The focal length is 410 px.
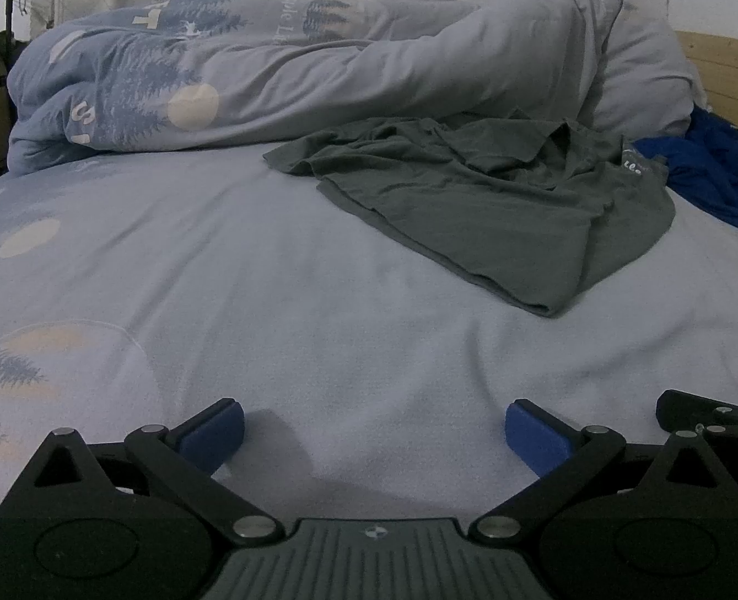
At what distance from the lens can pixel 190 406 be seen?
0.148 meters

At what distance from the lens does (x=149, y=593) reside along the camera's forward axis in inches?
1.60

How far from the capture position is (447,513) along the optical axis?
118mm

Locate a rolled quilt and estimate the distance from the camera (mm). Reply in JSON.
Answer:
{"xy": [227, 75], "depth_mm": 453}

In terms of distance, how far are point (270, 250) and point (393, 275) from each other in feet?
0.259

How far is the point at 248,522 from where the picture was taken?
0.200 ft

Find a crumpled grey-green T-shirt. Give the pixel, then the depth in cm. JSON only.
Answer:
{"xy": [502, 202], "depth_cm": 31.1}

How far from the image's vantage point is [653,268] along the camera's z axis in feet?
0.805

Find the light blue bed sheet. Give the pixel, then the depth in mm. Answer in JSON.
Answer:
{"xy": [282, 290], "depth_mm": 216}

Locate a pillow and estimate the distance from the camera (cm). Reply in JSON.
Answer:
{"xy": [635, 59], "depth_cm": 51.0}

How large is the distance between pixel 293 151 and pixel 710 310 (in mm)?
402

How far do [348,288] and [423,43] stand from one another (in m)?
0.417

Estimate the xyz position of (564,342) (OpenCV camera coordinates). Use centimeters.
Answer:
(9.5, 2.1, 18.5)

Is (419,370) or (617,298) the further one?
(617,298)

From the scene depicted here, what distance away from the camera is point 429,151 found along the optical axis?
1.258 feet

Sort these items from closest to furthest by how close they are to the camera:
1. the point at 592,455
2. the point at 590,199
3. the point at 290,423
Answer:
the point at 592,455, the point at 290,423, the point at 590,199

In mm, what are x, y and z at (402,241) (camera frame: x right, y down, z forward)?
(21, -37, 262)

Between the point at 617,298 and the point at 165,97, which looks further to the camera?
the point at 165,97

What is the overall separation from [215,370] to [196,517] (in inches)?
4.28

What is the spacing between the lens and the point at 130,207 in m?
0.319

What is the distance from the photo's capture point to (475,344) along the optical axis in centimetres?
18.4
